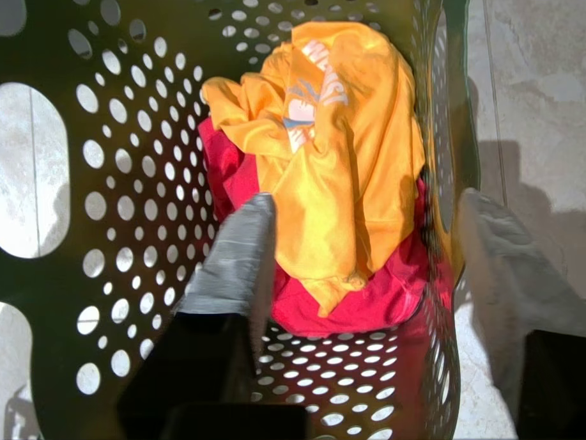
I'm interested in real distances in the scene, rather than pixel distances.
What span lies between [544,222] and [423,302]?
0.566ft

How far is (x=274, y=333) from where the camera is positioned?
49.3 cm

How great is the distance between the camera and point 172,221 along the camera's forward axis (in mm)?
378

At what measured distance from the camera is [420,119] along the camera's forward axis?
0.406 metres

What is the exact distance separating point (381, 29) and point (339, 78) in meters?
0.088

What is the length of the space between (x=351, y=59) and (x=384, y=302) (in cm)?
25.9

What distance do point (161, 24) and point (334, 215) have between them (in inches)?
8.81

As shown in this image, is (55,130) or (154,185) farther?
(55,130)

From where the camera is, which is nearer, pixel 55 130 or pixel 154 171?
pixel 154 171

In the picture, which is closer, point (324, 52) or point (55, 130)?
point (324, 52)

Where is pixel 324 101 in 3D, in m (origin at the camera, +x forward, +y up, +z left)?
(0.374, 0.108, -0.030)

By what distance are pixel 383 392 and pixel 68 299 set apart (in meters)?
0.230

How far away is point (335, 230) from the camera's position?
35.1 cm

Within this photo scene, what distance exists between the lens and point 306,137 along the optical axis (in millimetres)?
367

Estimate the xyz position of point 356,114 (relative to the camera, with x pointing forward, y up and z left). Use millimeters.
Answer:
(384, 99, -60)

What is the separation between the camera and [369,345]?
437 millimetres

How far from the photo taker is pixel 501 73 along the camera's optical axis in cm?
47.5

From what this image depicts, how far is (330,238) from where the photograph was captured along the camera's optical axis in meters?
0.351

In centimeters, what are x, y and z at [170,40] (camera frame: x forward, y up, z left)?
(38.6, 16.3, 11.0)

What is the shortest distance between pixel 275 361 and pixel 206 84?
0.926 ft

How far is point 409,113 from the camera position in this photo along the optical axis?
399mm
